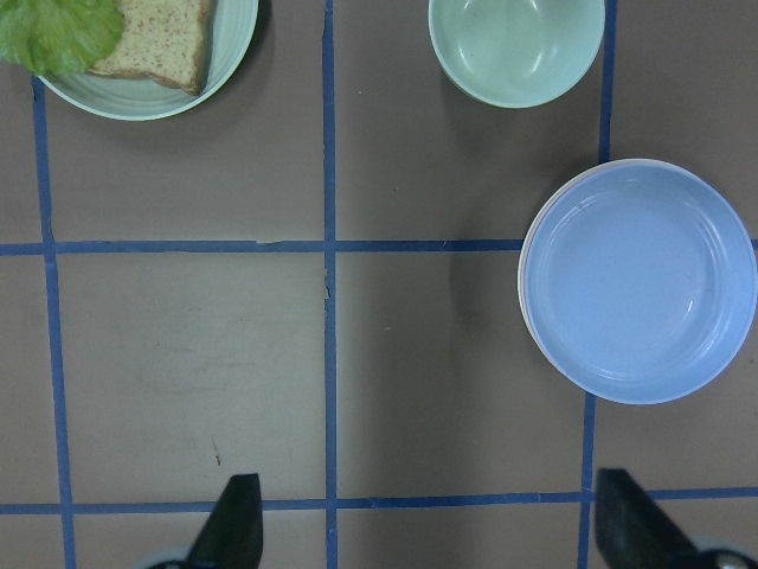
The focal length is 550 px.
In the gripper's forward direction, the gap from the tips to the cream-white plate at [124, 100] measures 31.1 cm.
In its own frame, the gripper should go toward the cream-white plate at [124, 100] by 22.5 cm left and 17.9 cm up.
